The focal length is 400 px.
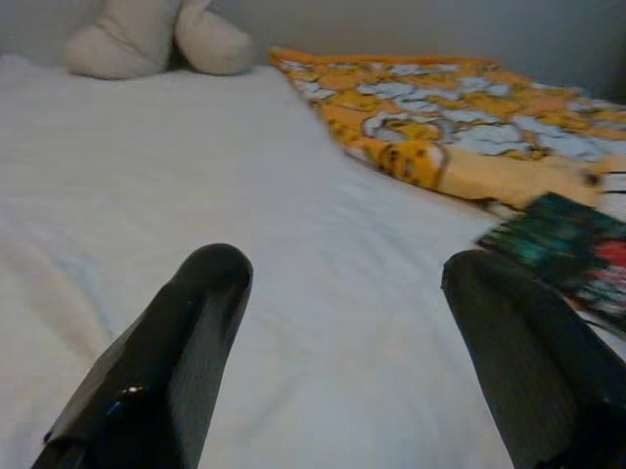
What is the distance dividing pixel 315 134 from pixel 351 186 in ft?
0.70

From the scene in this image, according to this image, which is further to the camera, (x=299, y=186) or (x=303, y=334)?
(x=299, y=186)

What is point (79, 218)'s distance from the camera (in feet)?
1.52

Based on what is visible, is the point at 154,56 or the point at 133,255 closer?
the point at 133,255

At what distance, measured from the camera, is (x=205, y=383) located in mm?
77

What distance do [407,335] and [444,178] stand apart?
0.28m

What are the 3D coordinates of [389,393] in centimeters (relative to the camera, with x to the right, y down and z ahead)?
(5.5, 12.0, 30.3)

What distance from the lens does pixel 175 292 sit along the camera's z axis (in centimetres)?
7.7

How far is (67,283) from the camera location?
0.37 meters

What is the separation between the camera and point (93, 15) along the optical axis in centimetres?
109.3

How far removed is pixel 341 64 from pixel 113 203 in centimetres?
91.2

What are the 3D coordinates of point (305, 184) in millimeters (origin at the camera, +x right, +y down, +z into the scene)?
(-17, -72, 573)

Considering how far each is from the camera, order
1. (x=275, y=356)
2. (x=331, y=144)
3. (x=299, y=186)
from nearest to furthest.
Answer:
(x=275, y=356) → (x=299, y=186) → (x=331, y=144)

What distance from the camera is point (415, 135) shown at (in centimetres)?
72.0

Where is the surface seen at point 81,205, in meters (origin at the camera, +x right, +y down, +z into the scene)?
(-0.290, -0.036, 0.489)

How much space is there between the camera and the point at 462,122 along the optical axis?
811 millimetres

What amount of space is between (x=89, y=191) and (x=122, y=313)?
0.25m

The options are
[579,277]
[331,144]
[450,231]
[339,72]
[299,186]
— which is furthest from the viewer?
[339,72]

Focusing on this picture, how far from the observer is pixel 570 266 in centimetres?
40.2

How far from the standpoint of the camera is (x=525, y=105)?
935 mm

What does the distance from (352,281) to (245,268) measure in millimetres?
309

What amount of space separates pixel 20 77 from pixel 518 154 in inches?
43.27

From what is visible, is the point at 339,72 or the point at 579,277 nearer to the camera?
the point at 579,277
